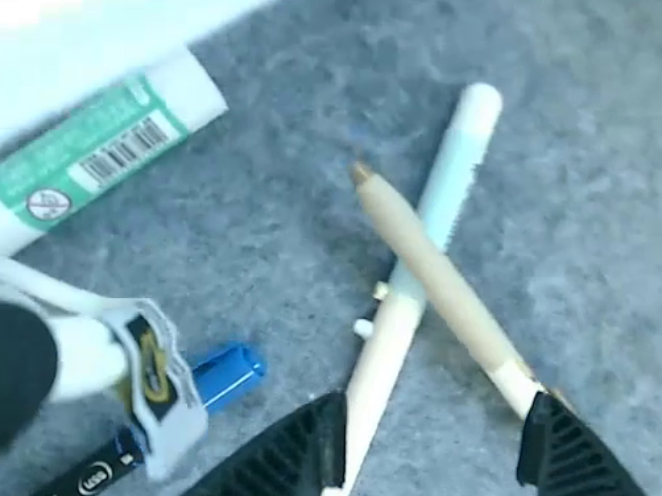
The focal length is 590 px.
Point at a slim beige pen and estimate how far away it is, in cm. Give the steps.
Pixel: (476, 323)
Edges: (427, 299), (460, 274)
Size in pixels = √((460 − 427)² + (299 − 274)²) = 41 px
Physical size ≈ 1.2 cm
Depth = focal length × physical size ÷ size in pixels = 590 × 1.2 ÷ 41 = 17.3 cm
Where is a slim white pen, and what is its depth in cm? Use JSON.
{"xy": [446, 193], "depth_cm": 17.2}
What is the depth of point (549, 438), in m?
0.110
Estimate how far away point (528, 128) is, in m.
0.179
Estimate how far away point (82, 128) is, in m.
0.153
